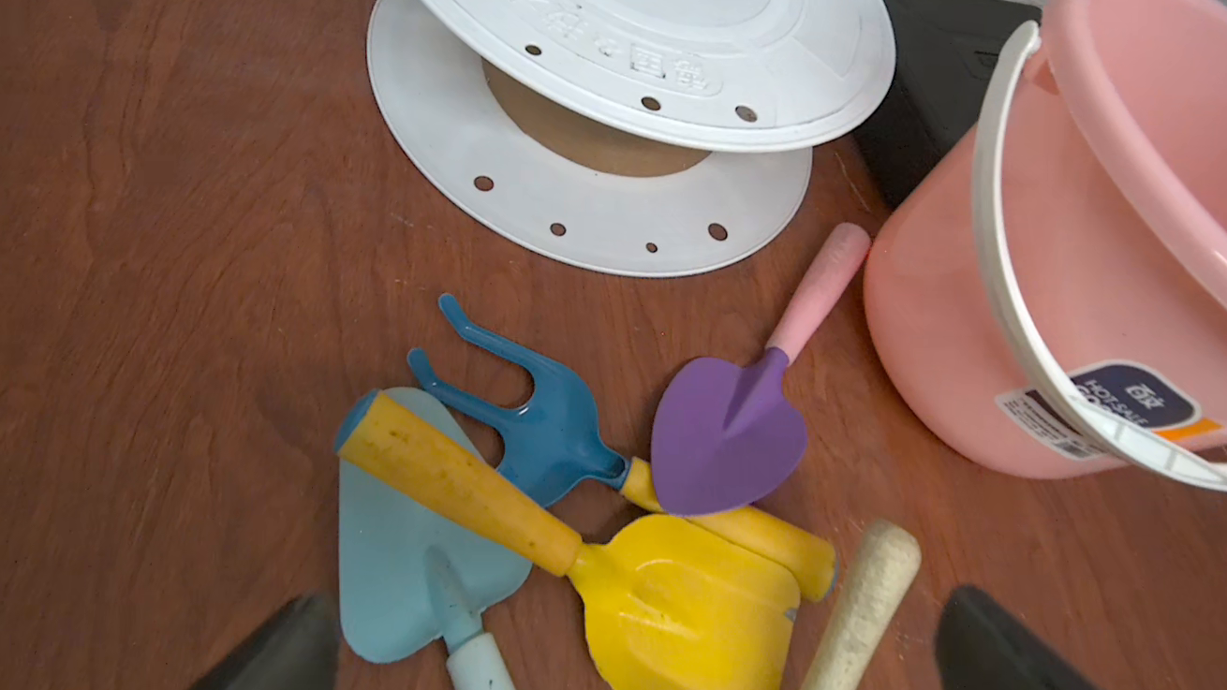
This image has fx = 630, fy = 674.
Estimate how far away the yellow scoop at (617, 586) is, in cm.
24.6
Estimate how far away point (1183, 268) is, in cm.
21.4
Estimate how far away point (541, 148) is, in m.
0.37
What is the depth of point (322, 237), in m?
0.30
